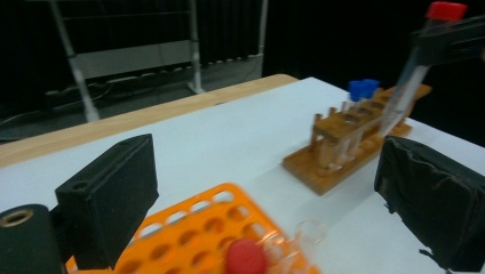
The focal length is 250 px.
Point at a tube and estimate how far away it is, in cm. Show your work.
Position in the image: (246, 257)
Edge pixels: (227, 256), (265, 256)
Apparent size = 265 − 227 = 38 px
Real size ≈ 1.7 cm
Depth = focal length × real size ÷ apparent size = 250 × 1.7 ÷ 38 = 11.2 cm
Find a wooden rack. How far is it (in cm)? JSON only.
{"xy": [336, 154], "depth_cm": 30.8}
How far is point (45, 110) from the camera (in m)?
1.39
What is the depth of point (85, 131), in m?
0.42
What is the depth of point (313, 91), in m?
0.55
